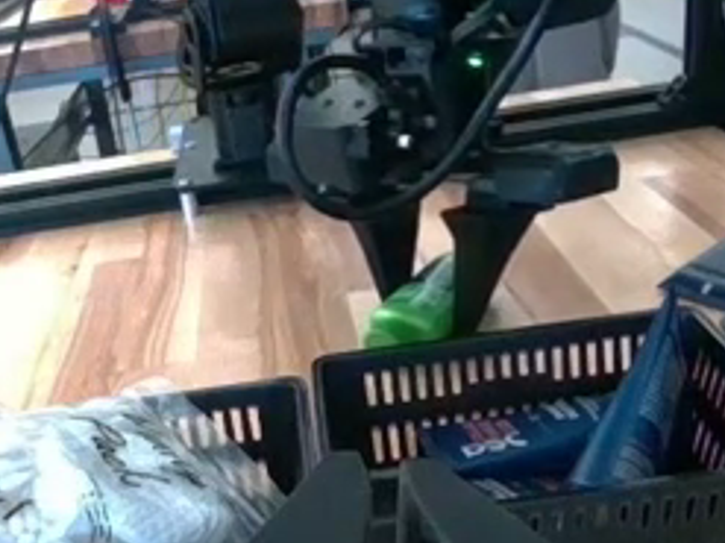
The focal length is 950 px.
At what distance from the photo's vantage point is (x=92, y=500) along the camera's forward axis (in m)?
0.285

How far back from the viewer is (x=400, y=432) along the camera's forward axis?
388 mm

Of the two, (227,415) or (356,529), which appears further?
(227,415)

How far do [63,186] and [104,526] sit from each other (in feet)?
1.896

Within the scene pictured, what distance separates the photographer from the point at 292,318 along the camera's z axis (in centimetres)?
54.7

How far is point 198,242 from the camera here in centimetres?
68.1

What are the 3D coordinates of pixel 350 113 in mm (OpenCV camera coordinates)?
(-6, -67, 417)

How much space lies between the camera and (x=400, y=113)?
0.421 m

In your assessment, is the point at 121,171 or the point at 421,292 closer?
the point at 421,292

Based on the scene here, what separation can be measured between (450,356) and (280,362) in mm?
139

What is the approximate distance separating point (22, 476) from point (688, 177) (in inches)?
20.77

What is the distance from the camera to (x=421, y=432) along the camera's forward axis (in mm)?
387

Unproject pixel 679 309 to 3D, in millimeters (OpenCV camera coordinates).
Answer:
(123, 16, 382)

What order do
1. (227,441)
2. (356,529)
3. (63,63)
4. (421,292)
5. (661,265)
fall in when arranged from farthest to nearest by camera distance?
(63,63), (661,265), (421,292), (227,441), (356,529)

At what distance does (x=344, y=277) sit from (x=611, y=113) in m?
0.318

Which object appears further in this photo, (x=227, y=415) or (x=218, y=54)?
(x=218, y=54)

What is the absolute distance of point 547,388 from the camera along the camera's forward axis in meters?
0.390

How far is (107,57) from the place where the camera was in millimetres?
1505

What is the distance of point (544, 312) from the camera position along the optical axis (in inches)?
20.39

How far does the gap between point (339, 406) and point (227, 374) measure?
0.127 metres

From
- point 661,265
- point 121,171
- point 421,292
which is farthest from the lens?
point 121,171

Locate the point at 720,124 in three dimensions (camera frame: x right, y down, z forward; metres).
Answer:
(0.275, -0.112, 0.770)

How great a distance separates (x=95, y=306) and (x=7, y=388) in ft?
0.339
